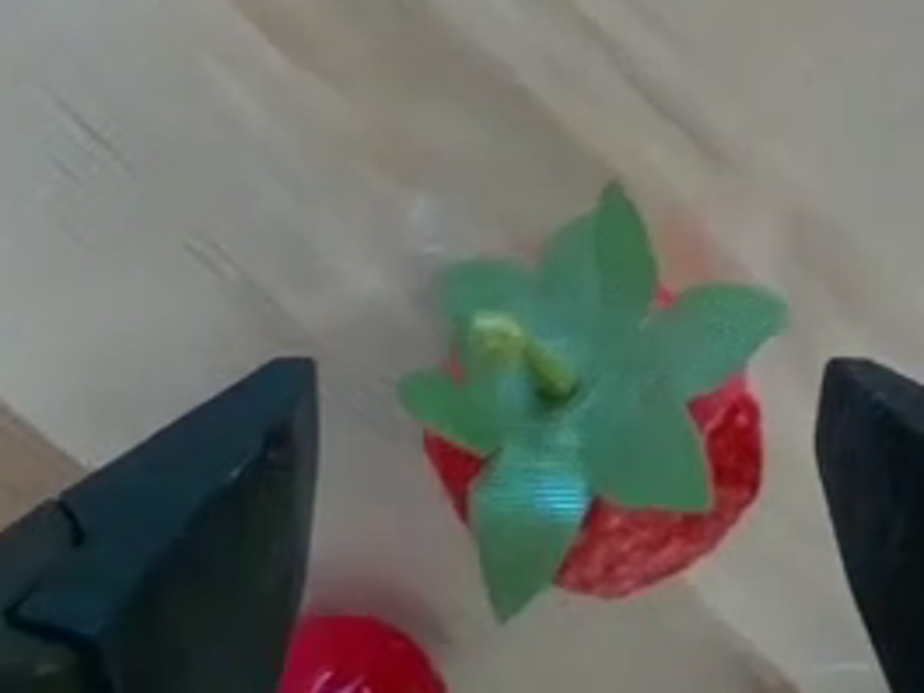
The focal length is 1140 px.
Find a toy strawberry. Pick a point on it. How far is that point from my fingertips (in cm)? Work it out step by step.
Where the fingertips would meet: pixel (594, 419), depth: about 11.0 cm
Toy strawberry: pixel (586, 407), depth: about 10.2 cm
Ahead = object depth - fingertip depth = 10.2 - 11.0 = -0.8 cm
Right of the fingertips: about -0.1 cm
Down from the fingertips: about -0.2 cm
Straight-line distance = sqrt(ahead^2 + right^2 + down^2) = sqrt((-0.8)^2 + (-0.1)^2 + (-0.2)^2) = 0.8 cm
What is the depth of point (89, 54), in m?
0.121
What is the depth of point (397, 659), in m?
0.134
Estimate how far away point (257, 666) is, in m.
0.086
